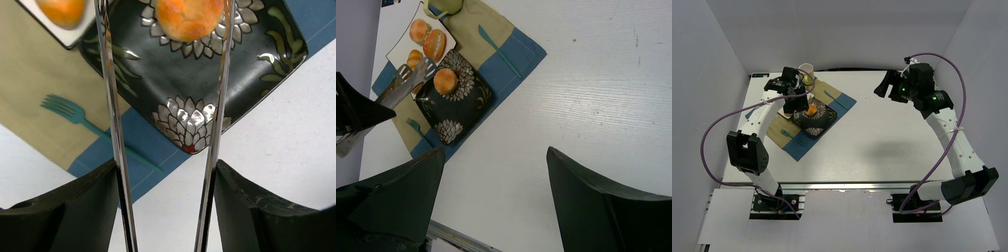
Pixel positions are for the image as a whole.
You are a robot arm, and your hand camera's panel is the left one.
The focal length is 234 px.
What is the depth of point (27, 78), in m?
0.259
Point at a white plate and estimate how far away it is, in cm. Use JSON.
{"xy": [67, 35], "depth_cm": 23.0}
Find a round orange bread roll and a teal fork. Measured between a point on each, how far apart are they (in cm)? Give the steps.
Round orange bread roll: pixel (188, 14), depth ≈ 21.7 cm
Teal fork: pixel (70, 110), depth ≈ 28.3 cm
Difference in the image plane ≈ 16.3 cm
Depth difference = 28.3 − 21.7 = 6.6 cm
Straight-line distance = √(difference in the image plane² + depth difference²) = √(16.3² + 6.6²) = 17.6 cm
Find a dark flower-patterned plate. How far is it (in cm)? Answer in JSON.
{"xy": [250, 64], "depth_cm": 27.7}
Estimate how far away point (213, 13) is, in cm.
22.3
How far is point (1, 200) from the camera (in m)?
0.327
